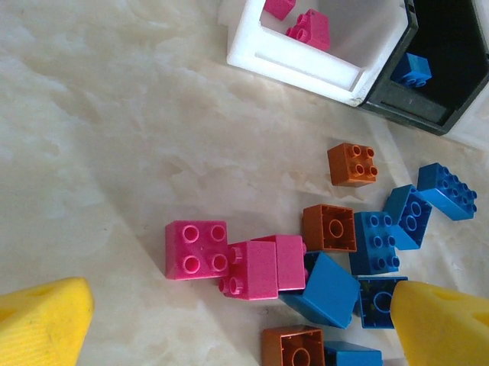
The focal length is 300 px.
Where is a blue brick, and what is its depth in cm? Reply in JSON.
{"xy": [328, 297], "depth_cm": 18.2}
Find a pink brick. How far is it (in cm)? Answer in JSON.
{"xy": [195, 249], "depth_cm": 16.5}
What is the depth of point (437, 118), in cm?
28.8
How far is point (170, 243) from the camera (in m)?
0.167
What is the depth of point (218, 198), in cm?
20.0
